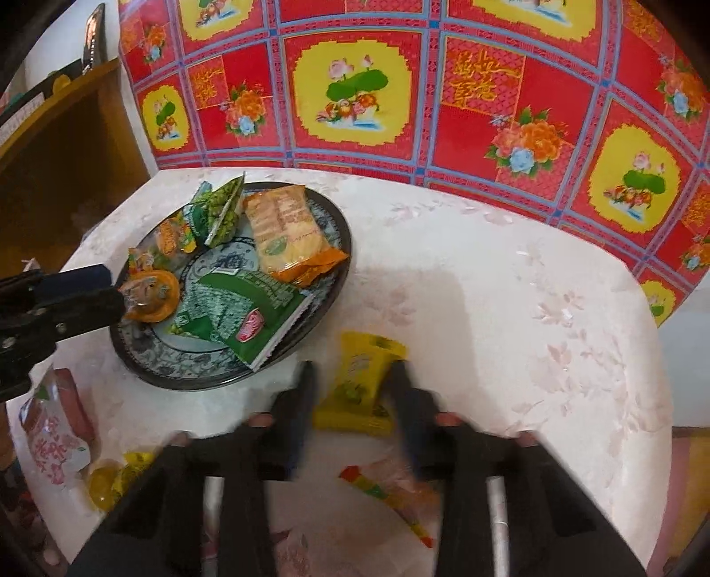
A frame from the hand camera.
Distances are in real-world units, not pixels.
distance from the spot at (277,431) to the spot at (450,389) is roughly 3.3 inches
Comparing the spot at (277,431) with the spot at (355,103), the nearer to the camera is the spot at (277,431).
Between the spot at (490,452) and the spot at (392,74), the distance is 10.2 inches.
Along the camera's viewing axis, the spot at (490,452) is 2.4 inches out.
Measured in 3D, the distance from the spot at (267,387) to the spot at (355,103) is 9.5 inches.
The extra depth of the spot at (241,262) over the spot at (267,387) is 1.8 inches.
